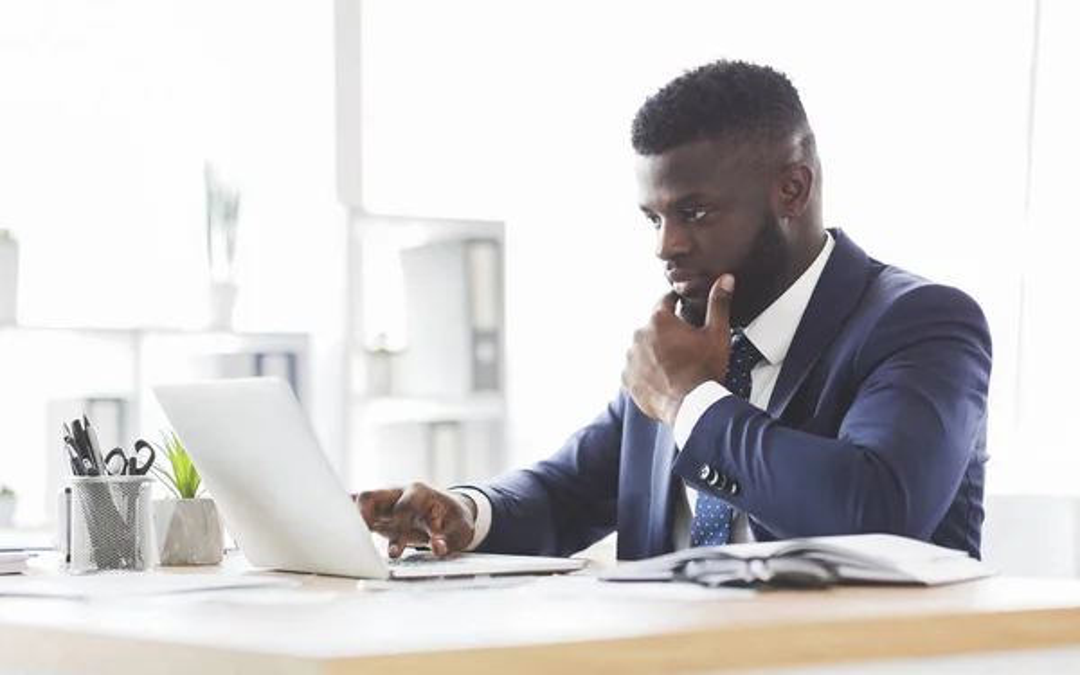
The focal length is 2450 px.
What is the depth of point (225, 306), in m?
4.960
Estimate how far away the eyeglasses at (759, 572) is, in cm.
224.3
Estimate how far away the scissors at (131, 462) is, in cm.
263.3
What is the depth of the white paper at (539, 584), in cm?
227.7
